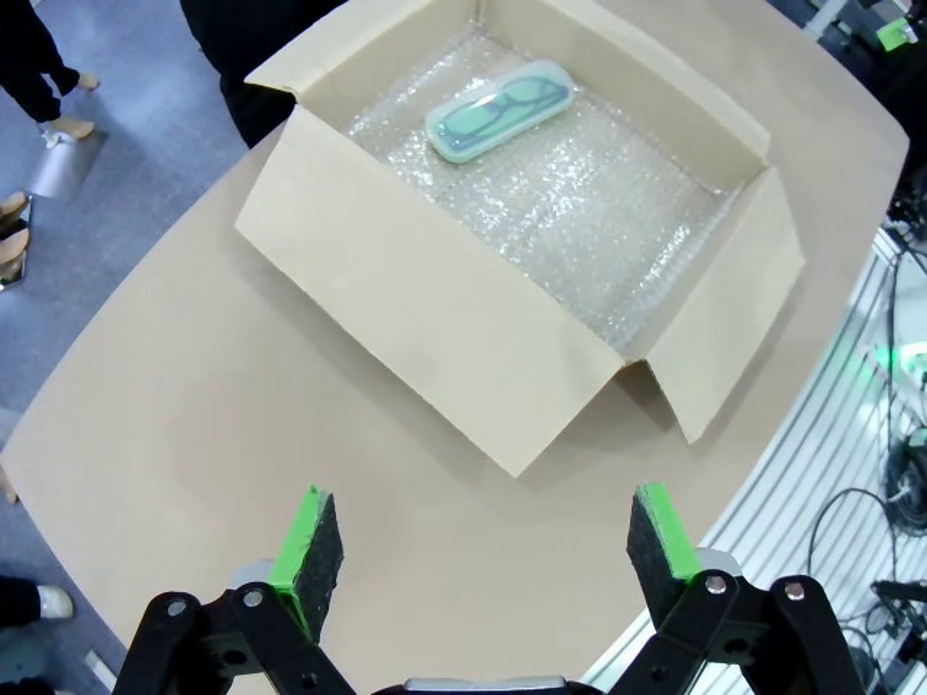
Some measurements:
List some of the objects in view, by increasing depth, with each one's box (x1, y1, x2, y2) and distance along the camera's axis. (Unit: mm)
open cardboard box: [238, 0, 802, 475], 398 mm
green eyeglasses case: [426, 59, 576, 164], 478 mm
clear bubble wrap: [346, 25, 737, 352], 489 mm

